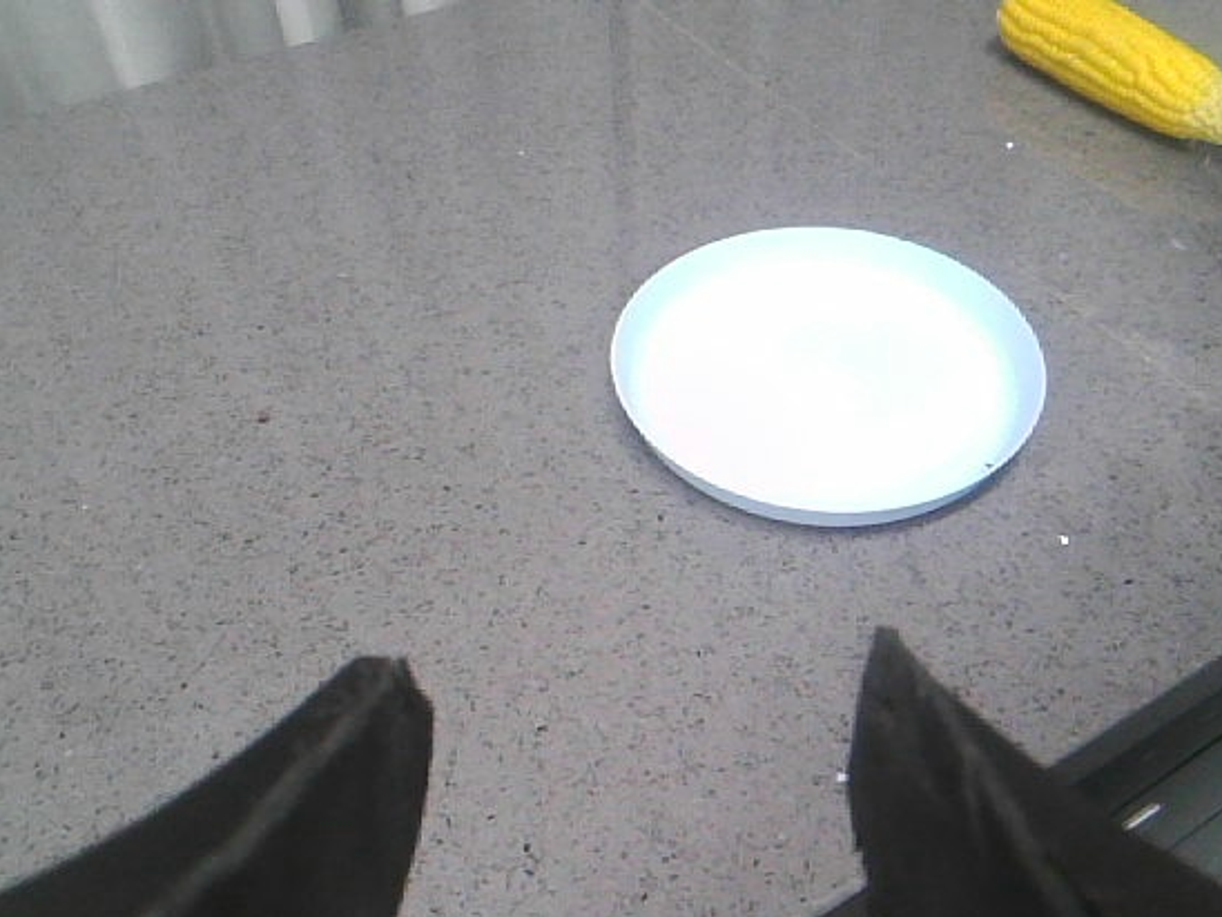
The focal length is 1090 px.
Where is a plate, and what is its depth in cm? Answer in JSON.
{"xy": [830, 378], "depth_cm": 47.7}
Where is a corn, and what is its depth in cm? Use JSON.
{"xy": [1093, 45], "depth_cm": 62.3}
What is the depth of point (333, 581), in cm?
41.4
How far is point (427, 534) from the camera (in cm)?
42.8
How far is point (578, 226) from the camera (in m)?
0.568
